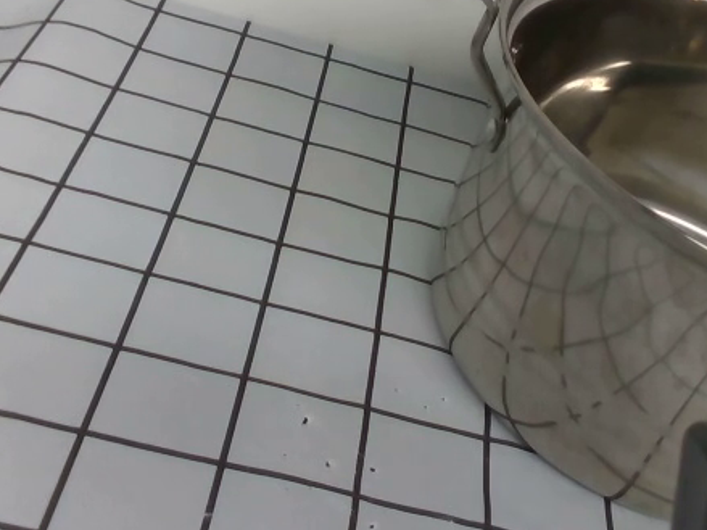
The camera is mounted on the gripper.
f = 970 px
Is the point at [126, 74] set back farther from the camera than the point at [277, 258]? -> yep
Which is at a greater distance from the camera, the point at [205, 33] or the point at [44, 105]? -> the point at [205, 33]
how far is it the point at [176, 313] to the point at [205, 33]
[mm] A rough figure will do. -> 232 millimeters
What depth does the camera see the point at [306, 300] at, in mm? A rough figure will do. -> 455 millimeters
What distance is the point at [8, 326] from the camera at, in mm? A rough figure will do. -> 399 millimeters
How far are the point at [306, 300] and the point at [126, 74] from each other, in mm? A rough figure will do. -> 181 millimeters
